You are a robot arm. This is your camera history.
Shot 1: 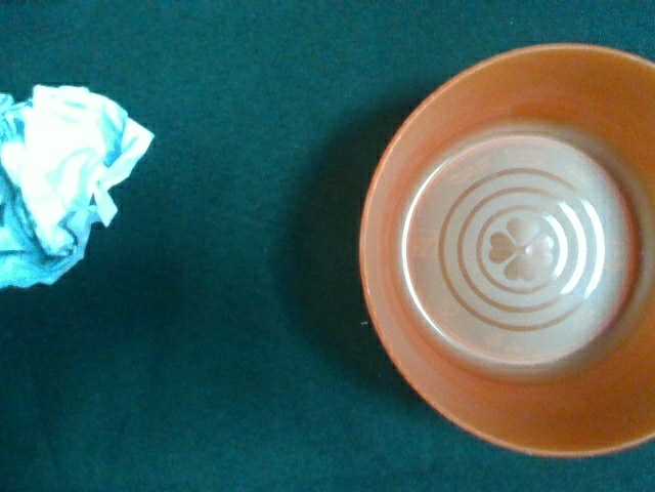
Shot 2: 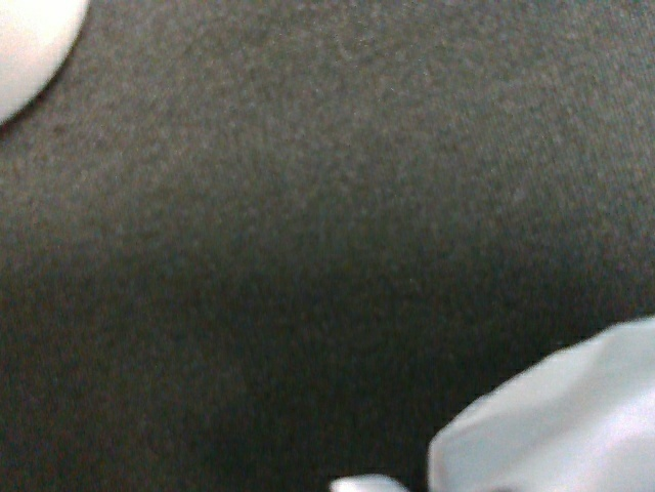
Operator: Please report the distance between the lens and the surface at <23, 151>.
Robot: 3.2 in from the camera.
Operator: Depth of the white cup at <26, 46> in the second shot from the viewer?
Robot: It's roughly 2.8 in from the lens.
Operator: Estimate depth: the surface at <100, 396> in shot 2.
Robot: About 3.2 in from the camera.
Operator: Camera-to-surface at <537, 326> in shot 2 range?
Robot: Approximately 3.2 in.
